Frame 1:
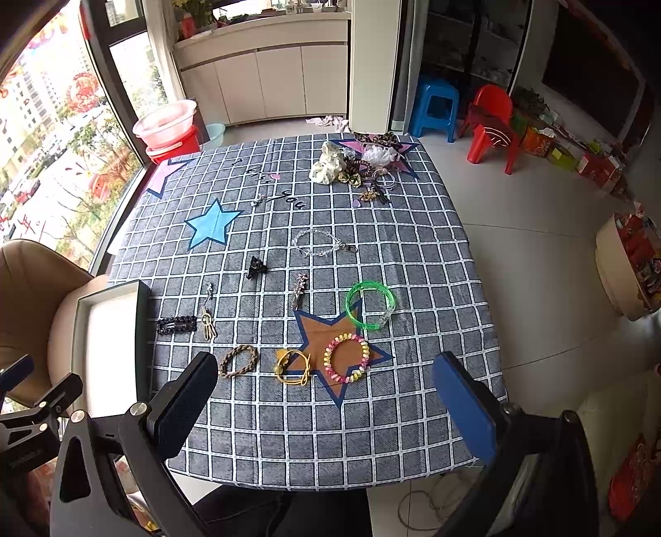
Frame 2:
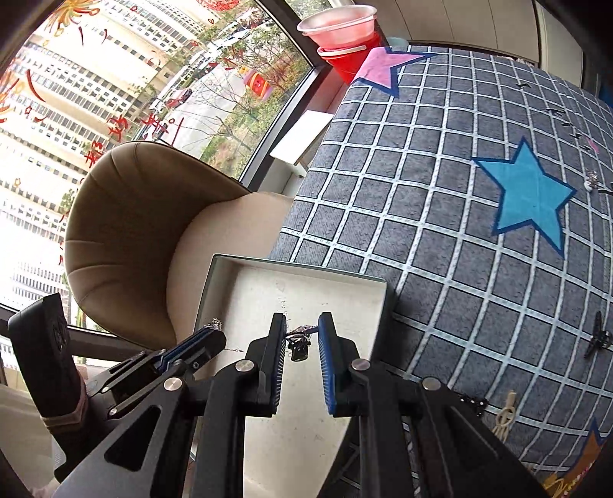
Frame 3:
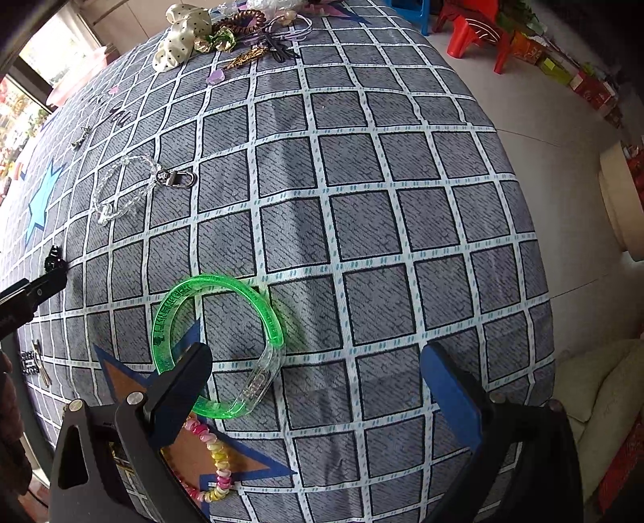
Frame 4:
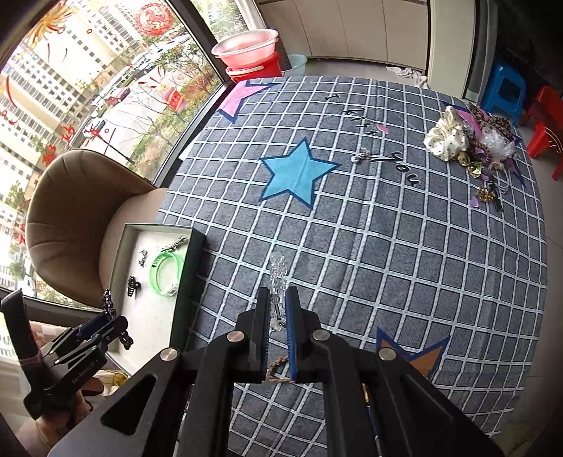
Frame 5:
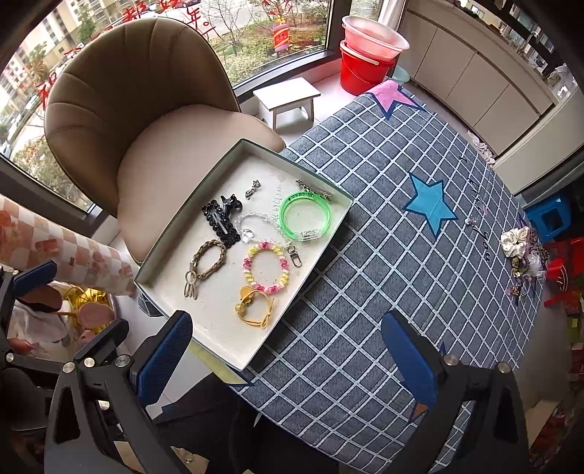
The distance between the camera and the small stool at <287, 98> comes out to 34.4 inches.
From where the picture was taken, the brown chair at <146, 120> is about 20.9 inches away.
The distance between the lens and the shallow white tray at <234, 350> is 11.7 inches.
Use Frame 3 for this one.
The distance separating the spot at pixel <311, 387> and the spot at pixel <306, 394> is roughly 0.2 inches.
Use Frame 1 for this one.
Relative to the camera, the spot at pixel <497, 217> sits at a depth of 46.9 inches.
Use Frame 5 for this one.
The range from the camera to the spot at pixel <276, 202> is 13.6 inches.
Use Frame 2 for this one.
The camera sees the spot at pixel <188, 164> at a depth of 18.9 inches.
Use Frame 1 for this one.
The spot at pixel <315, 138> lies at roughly 23.7 inches from the camera.
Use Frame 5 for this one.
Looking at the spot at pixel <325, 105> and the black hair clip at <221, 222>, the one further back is the spot at pixel <325, 105>.
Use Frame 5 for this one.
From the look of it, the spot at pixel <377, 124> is 15.6 inches from the camera.
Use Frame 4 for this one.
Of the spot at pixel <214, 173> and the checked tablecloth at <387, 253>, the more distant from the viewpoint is the spot at pixel <214, 173>.
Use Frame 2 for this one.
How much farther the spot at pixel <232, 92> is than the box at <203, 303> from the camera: 20.1 inches.
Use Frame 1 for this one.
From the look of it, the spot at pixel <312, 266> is 16.7 inches from the camera.
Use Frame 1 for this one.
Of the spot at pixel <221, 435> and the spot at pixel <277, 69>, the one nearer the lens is the spot at pixel <221, 435>.
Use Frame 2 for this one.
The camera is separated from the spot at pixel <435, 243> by 7.3 inches.
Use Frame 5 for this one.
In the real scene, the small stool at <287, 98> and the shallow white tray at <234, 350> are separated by 40.4 inches, point to point.
